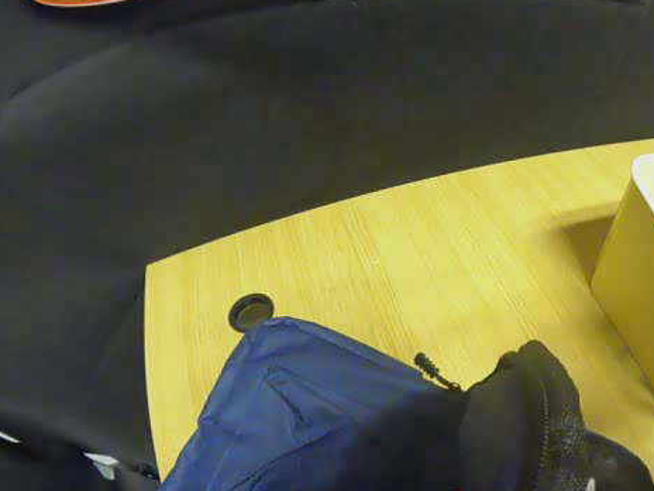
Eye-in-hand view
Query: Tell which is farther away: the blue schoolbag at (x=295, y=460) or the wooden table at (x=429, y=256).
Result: The wooden table is further away.
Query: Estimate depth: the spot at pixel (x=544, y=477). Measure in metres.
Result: Depth: 0.089 m.
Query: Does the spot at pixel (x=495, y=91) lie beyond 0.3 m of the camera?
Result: Yes.
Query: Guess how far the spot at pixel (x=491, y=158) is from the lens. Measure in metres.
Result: Roughly 0.609 m.
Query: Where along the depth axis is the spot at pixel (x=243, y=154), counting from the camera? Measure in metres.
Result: Around 0.492 m.
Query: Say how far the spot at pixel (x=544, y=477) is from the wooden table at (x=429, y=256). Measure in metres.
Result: I'd say 0.452 m.
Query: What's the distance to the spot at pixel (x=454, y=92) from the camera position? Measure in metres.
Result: About 0.474 m.
